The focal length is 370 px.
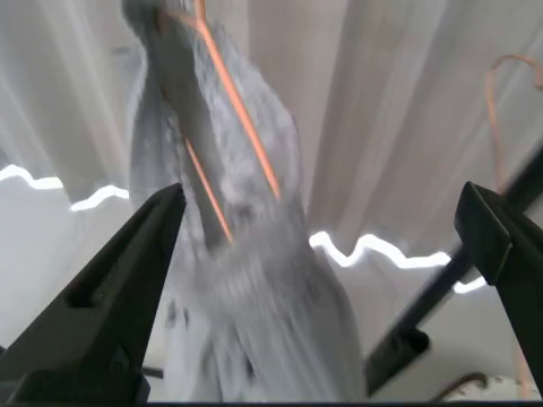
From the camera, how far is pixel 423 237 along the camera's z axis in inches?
46.88

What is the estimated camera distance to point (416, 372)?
1056 mm

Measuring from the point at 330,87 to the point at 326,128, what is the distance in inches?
4.71

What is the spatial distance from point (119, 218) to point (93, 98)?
441 millimetres

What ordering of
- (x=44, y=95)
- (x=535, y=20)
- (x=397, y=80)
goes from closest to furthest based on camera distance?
(x=535, y=20) → (x=397, y=80) → (x=44, y=95)

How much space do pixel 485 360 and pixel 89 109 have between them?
56.05 inches

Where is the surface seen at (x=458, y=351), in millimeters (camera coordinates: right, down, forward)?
(580, 459, 1091)

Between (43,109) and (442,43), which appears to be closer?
(442,43)

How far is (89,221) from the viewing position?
1.322 m

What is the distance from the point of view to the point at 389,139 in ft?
3.023

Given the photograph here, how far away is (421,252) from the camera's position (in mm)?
1251

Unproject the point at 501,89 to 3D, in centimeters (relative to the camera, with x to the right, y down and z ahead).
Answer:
(49.7, -24.6, 75.5)

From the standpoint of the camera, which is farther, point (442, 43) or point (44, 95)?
point (44, 95)

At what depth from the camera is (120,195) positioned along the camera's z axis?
137.5 cm

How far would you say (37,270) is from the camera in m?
1.200

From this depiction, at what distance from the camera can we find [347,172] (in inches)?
41.08

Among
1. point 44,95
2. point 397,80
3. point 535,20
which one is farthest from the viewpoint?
point 44,95

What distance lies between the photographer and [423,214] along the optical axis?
1.105 metres

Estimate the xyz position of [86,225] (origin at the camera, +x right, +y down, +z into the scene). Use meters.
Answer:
(-0.646, 0.078, 1.312)

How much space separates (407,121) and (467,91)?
0.146 m

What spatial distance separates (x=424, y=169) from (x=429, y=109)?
0.638 ft

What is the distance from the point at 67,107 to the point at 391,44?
932mm

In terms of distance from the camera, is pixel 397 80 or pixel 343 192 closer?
pixel 397 80
